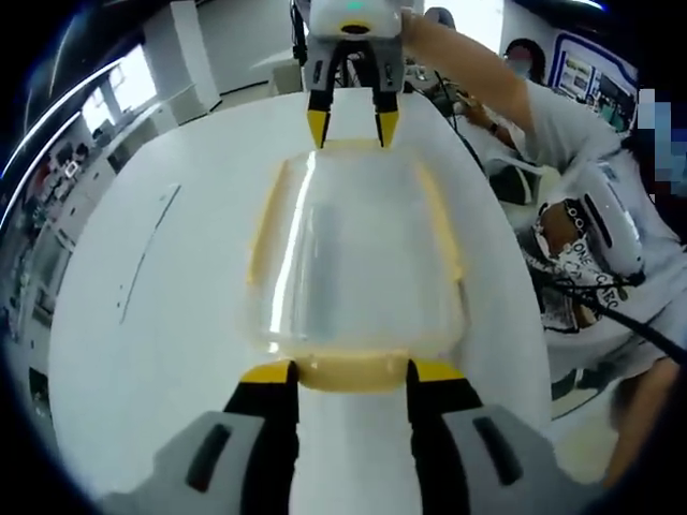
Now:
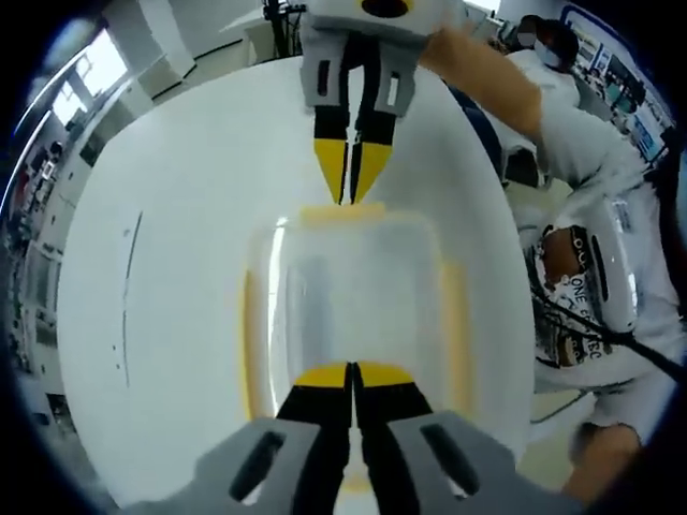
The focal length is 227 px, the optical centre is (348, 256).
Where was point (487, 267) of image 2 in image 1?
[478, 219]
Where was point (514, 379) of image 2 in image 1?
[525, 316]
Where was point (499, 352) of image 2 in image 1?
[503, 286]
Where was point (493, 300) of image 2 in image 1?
[487, 243]
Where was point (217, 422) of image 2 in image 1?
[208, 353]
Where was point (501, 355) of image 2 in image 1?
[506, 289]
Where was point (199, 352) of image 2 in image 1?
[212, 280]
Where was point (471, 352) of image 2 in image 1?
[475, 282]
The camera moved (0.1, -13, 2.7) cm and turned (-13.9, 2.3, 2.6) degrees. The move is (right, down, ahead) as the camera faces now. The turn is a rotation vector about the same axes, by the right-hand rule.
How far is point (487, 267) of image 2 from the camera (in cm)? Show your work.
Match in image 1: (478, 219)
Lens distortion: too large to triangulate
Estimated depth ≈ 21.9 cm
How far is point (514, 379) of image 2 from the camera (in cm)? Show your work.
Match in image 1: (525, 316)
Lens distortion: too large to triangulate
Estimated depth ≈ 17.6 cm
